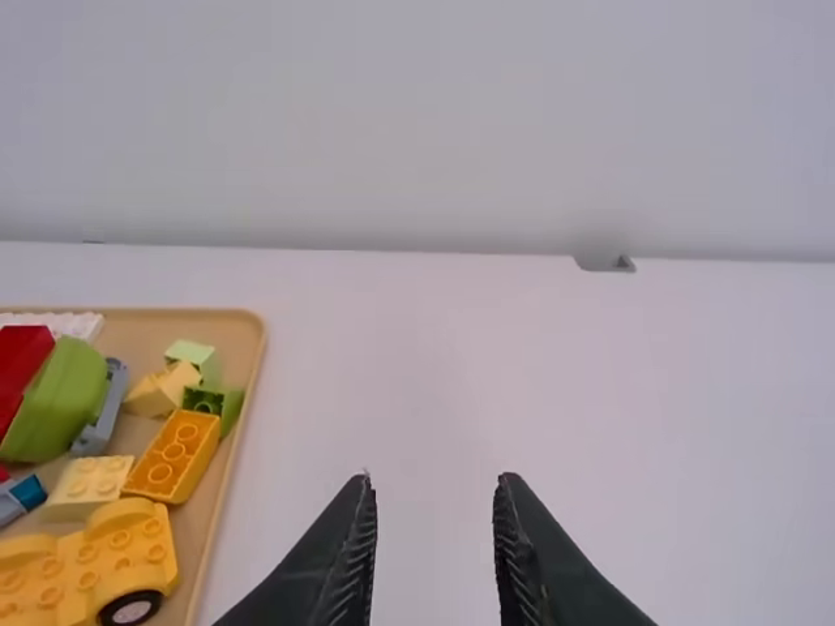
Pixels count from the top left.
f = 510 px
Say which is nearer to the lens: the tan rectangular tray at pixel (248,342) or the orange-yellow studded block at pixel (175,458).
The orange-yellow studded block
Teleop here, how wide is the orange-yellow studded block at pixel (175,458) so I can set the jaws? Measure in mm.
Approximately 39 millimetres
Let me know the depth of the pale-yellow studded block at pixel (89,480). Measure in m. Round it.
Approximately 0.30 metres
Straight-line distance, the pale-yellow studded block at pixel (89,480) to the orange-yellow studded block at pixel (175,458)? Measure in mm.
Approximately 47 millimetres
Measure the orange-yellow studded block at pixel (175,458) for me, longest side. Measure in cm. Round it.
Approximately 6 centimetres
